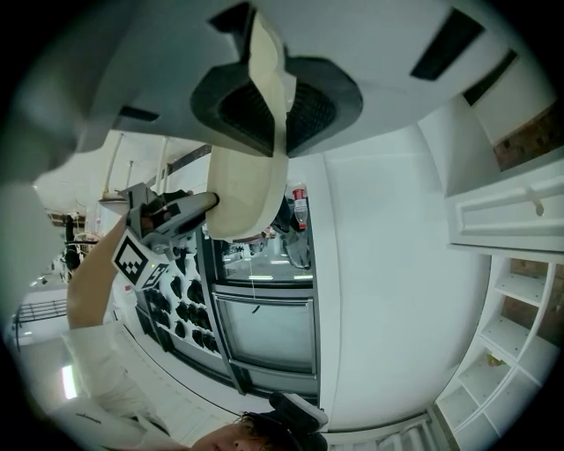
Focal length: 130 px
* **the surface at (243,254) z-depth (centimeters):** 108.7
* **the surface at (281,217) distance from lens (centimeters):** 58.8
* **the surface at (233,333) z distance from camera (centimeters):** 100.4
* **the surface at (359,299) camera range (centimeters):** 46.9
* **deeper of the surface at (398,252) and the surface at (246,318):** surface at (246,318)
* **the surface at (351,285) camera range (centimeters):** 48.2
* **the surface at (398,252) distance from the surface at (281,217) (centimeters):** 52.9
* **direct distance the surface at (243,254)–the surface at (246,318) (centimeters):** 56.8
